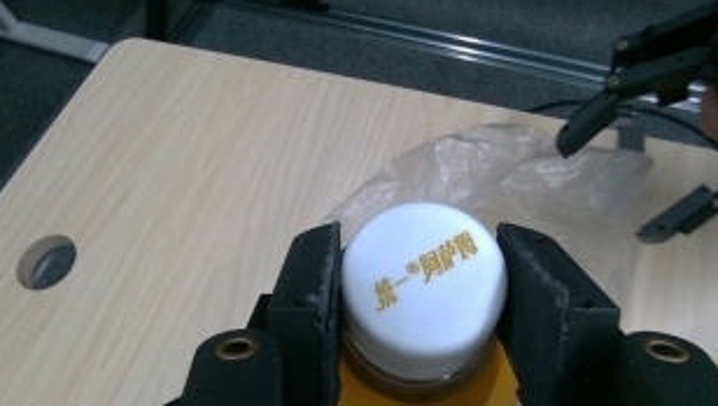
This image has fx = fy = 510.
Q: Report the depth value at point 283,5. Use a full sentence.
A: Seen from the camera, point 283,5 lies at a depth of 160.7cm.
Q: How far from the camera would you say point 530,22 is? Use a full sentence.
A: The camera depth at point 530,22 is 147.4cm.
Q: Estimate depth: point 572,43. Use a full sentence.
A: The distance between the camera and point 572,43 comes out to 141.5cm.
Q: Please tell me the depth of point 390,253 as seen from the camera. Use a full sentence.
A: In this image, the depth of point 390,253 is roughly 9.2cm.
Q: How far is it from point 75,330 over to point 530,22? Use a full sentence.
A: The straight-line distance between point 75,330 and point 530,22 is 143.8cm.
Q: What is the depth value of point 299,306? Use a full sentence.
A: The camera depth at point 299,306 is 7.5cm.
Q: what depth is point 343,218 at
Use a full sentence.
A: The estimated depth of point 343,218 from the camera is 34.5cm.
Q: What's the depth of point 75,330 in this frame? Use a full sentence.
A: Along the camera's viewing axis, point 75,330 is 38.8cm out.
